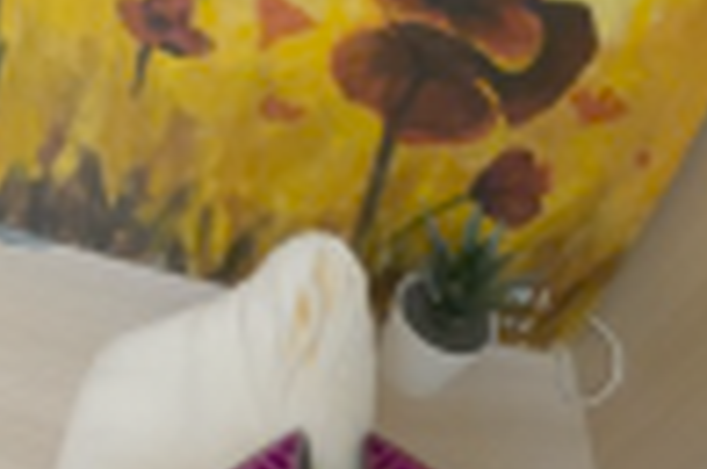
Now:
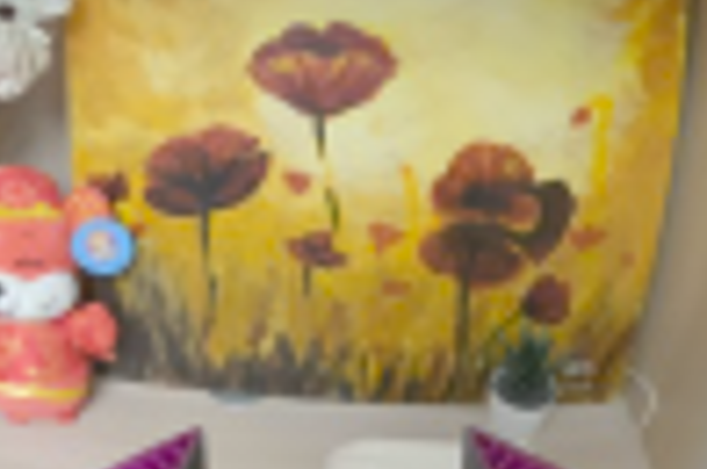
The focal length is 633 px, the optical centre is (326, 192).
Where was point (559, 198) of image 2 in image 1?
[575, 32]
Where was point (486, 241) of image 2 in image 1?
[446, 68]
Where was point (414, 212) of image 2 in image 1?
out of view
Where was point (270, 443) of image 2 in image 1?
[49, 319]
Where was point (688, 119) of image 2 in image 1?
out of view
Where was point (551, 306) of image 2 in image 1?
[516, 197]
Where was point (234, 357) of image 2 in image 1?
[17, 175]
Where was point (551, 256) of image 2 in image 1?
[538, 119]
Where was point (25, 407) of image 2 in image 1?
out of view
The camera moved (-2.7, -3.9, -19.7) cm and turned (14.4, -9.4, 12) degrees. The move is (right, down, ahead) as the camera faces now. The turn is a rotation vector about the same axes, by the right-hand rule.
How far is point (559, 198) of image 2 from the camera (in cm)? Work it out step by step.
In image 1: (575, 32)
Lens distortion: too large to triangulate
Estimated depth ≈ 47.2 cm
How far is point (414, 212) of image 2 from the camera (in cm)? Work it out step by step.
In image 1: out of view, so can't triangulate
Estimated depth ≈ 48.2 cm
